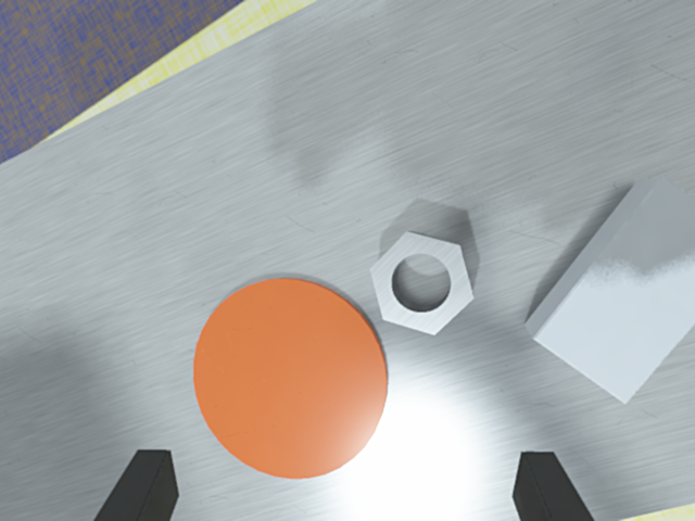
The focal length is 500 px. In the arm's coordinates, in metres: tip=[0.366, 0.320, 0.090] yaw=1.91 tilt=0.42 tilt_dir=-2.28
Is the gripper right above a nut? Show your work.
Nut: pixel (404, 306)
Going straight down, the gripper lands at: (399, 359)
Offset right in the image: about 0.004 m
Offset up in the image: about 0.028 m
Image right, in the arm's axes = (cos(yaw), sin(yaw)) = (cos(1.91), sin(1.91)) = (-0.333, 0.943)
Image up, in the arm's axes = (-sin(yaw), cos(yaw)) = (-0.943, -0.333)
Move = offset right * image right + offset up * image up = 0.004 * (-0.333, 0.943) + 0.028 * (-0.943, -0.333) = (-0.028, -0.006) m
New position = tip + move = (0.366, 0.320) + (-0.028, -0.006) = (0.338, 0.314) m
Length of the move = sqrt((-0.028)^2 + (-0.006)^2) = 0.029 m
Lined up (within 0.02 m)? 0.029 >= 0.02, so no
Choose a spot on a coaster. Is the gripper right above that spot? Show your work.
Coaster: pixel (290, 378)
Going straight down, the gripper lands at: (399, 359)
Offset right in the image: about -0.052 m
Offset up in the image: about -0.011 m
Image right, in the arm's axes = (cos(yaw), sin(yaw)) = (cos(1.91), sin(1.91)) = (-0.333, 0.943)
Image up, in the arm's axes = (-sin(yaw), cos(yaw)) = (-0.943, -0.333)
Move = offset right * image right + offset up * image up = -0.052 * (-0.333, 0.943) + (-0.011) * (-0.943, -0.333) = (0.028, -0.045) m
New position = tip + move = (0.366, 0.320) + (0.028, -0.045) = (0.394, 0.275) m
Length of the move = sqrt(0.028^2 + (-0.045)^2) = 0.053 m
Lined up (within 0.02 m)? 0.053 >= 0.02, so no
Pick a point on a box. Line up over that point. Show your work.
Box: pixel (641, 284)
Going straight down, the gripper lands at: (399, 359)
Offset right in the image: about 0.091 m
Offset up in the image: about 0.041 m
Image right, in the arm's axes = (cos(yaw), sin(yaw)) = (cos(1.91), sin(1.91)) = (-0.333, 0.943)
Image up, in the arm's axes = (-sin(yaw), cos(yaw)) = (-0.943, -0.333)
Move = offset right * image right + offset up * image up = 0.091 * (-0.333, 0.943) + 0.041 * (-0.943, -0.333) = (-0.069, 0.072) m
New position = tip + move = (0.366, 0.320) + (-0.069, 0.072) = (0.297, 0.392) m
Length of the move = sqrt((-0.069)^2 + 0.072^2) = 0.100 m
Lined up already (within 0.02 m)? 0.100 >= 0.02, so no
